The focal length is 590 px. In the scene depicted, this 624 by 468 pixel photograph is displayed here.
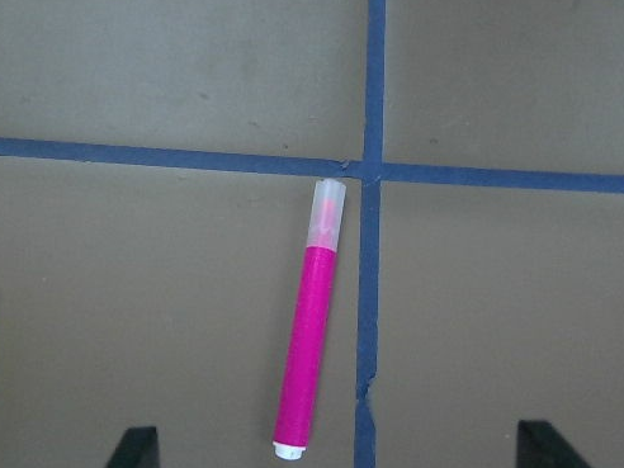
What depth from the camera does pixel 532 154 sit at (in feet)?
1.04

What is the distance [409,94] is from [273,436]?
0.19 meters

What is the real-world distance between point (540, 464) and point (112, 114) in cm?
26.7

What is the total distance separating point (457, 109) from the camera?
12.71 inches

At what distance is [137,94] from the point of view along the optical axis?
12.50 inches

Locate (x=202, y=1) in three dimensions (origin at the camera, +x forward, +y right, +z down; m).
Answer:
(0.333, -0.063, -0.132)

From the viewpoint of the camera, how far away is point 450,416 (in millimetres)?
284

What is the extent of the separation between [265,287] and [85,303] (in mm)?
90

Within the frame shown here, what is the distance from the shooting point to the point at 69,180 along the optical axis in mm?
304

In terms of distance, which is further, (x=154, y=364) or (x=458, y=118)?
(x=458, y=118)

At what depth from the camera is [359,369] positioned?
11.32 inches

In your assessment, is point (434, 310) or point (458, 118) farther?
point (458, 118)

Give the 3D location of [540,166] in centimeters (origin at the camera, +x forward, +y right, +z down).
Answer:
(31.7, 12.1, -3.6)

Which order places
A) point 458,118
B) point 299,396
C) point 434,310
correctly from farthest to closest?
point 458,118
point 434,310
point 299,396

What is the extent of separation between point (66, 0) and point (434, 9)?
0.688 feet

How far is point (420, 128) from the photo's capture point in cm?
31.9

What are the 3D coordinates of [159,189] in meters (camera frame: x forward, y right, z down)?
(0.305, -0.080, -0.023)

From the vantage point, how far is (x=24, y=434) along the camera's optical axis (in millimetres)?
274

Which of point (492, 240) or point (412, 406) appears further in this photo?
point (492, 240)

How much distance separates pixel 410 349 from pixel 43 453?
0.18 m

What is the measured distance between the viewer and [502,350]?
293mm

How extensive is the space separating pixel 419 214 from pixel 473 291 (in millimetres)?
47

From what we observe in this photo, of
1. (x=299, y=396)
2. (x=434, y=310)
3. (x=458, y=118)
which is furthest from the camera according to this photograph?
(x=458, y=118)
